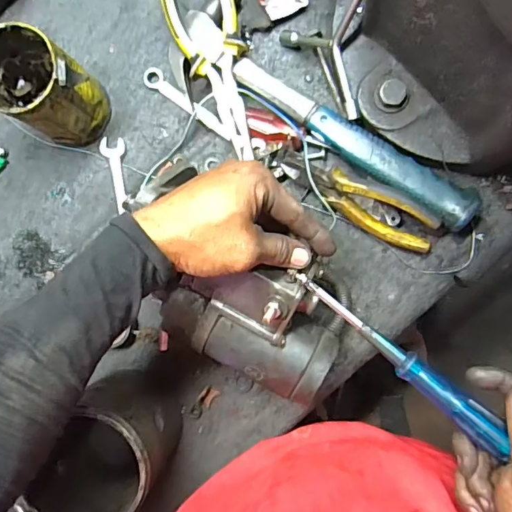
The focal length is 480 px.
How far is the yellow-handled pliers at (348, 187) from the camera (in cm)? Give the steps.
Edges: (275, 159), (431, 243)
Physical size parallel to the image plane ≈ 16.7 cm
Apparent size = √((431 − 275)² + (243 − 159)²) = 177 px
Depth = focal length × physical size ÷ apparent size = 480 × 16.7 ÷ 177 = 45.3 cm
